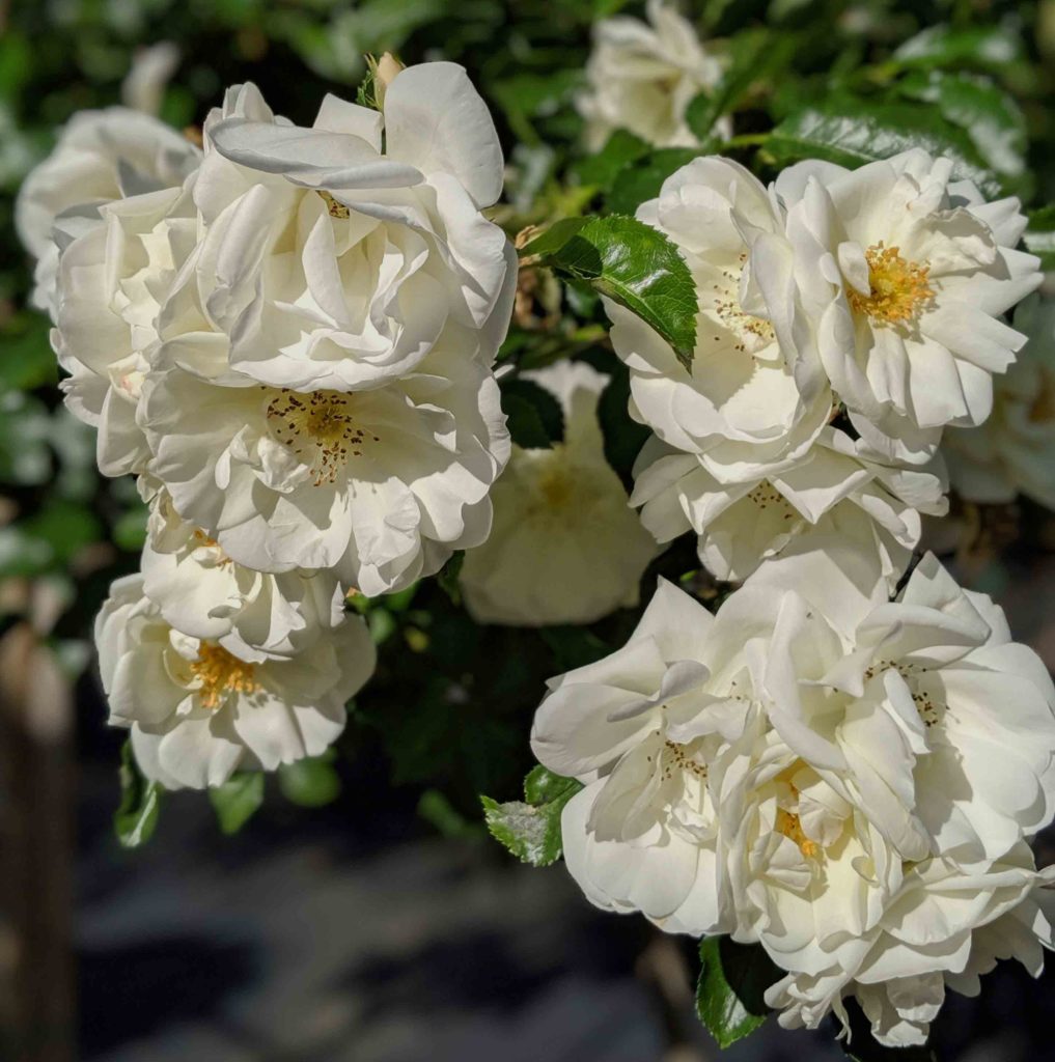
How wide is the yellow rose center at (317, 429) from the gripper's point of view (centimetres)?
about 2.0 centimetres

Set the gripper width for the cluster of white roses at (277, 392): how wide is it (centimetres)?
about 8.4 centimetres

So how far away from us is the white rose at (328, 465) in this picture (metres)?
about 0.380 metres

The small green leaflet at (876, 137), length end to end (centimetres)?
about 4.7 centimetres

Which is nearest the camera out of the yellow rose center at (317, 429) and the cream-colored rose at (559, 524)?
the yellow rose center

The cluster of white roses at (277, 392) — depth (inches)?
about 15.0 inches

